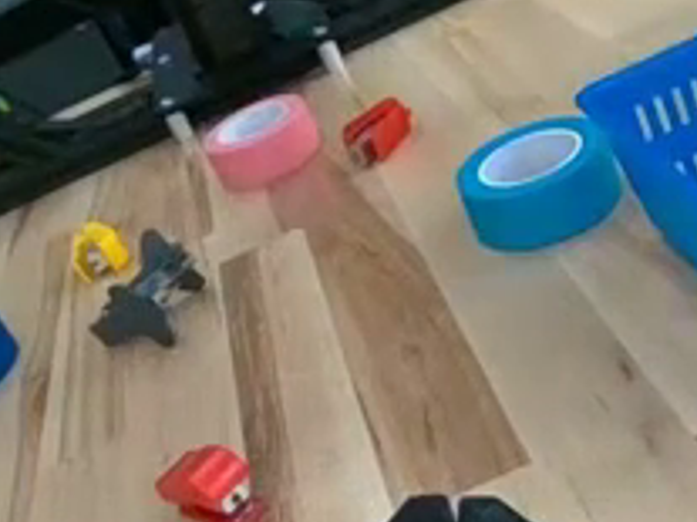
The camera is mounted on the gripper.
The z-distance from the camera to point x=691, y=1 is 576 millimetres.
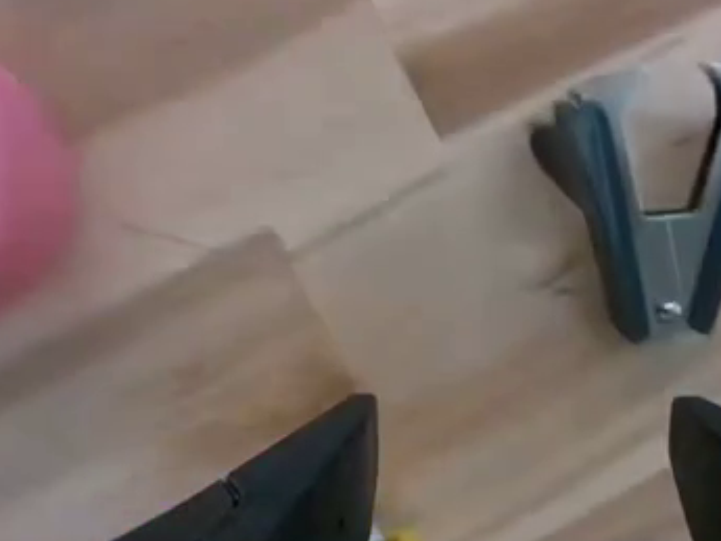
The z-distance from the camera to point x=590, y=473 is 156 millimetres.
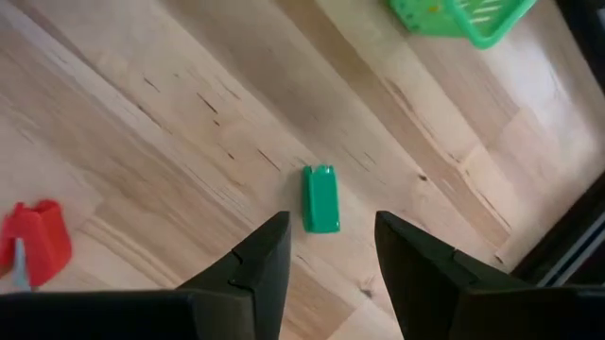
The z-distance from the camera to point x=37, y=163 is 150 millimetres.
